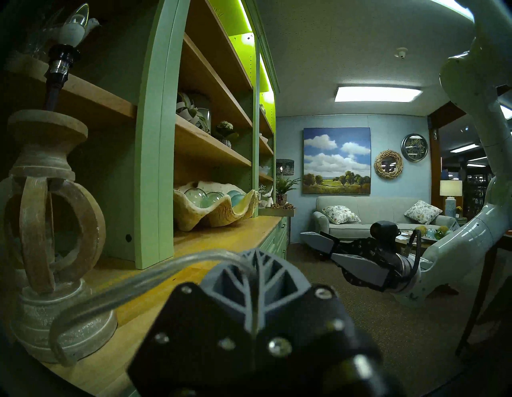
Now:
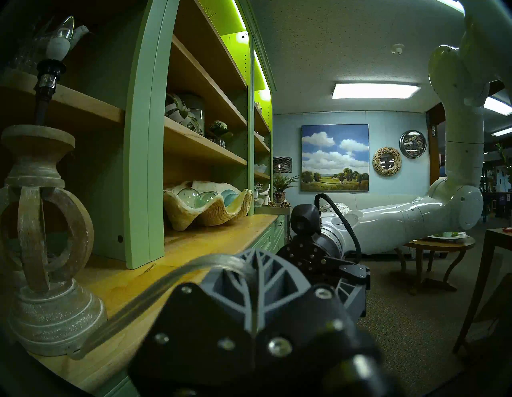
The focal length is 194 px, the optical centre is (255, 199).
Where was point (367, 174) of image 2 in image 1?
[369, 178]
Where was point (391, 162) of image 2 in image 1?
[392, 166]
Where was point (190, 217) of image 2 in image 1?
[197, 217]
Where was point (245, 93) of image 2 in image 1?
[250, 94]
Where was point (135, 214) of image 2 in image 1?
[146, 212]
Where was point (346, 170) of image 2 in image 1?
[348, 173]
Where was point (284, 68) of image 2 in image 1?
[288, 70]
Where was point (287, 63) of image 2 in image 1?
[290, 65]
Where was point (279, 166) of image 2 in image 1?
[281, 168]
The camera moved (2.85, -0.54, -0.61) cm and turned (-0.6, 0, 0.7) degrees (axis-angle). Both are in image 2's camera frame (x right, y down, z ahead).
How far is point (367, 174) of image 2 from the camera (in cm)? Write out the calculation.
In image 1: (369, 178)
Lens distortion: small
With the camera's turn undone = (369, 178) rotated by (0.6, 0, -0.7) degrees = (369, 175)
Disparity in x = 369 - 367 = 2 px, too small to triangulate
Depth by eye ~ 335.3 cm
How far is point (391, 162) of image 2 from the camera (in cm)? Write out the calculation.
In image 1: (392, 166)
Lens distortion: too large to triangulate
Depth by eye ~ 327.5 cm
